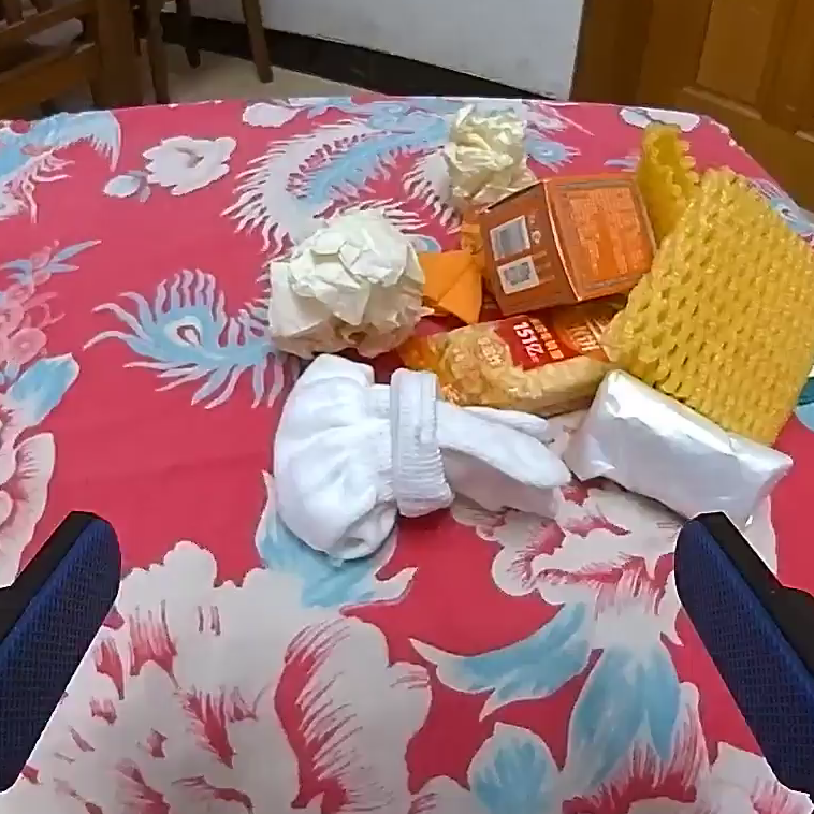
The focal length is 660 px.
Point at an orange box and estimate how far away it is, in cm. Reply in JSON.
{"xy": [570, 238], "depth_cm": 22.5}
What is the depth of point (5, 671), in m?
0.065
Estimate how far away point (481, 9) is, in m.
1.499
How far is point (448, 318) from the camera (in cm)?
27.4
